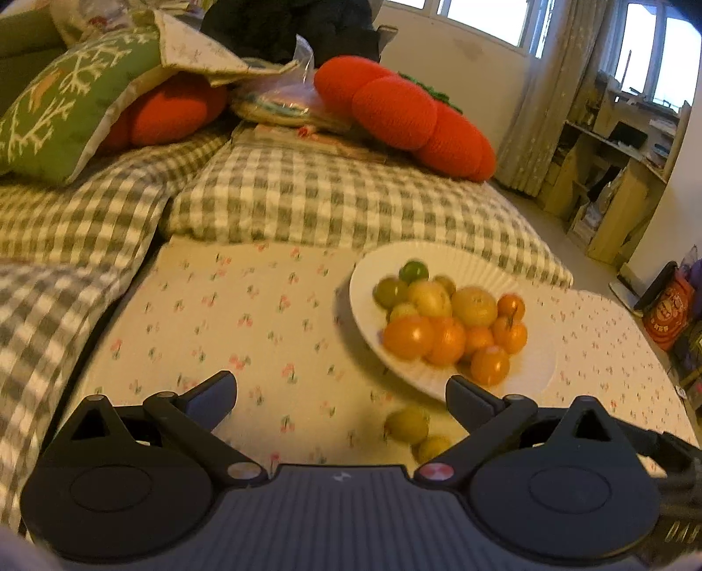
So which is further, the surface at (162, 229) or the surface at (321, 113)? surface at (321, 113)
Depth reading at the surface at (470, 263) (m)? Leave out the unit. 0.352
Which has the lower depth value, the surface at (490, 52) or the surface at (510, 551)? surface at (510, 551)
I need the actual distance from the surface at (352, 254) to the surface at (490, 52), not the on-screen one. Answer in m. Leave out the unit. 2.305
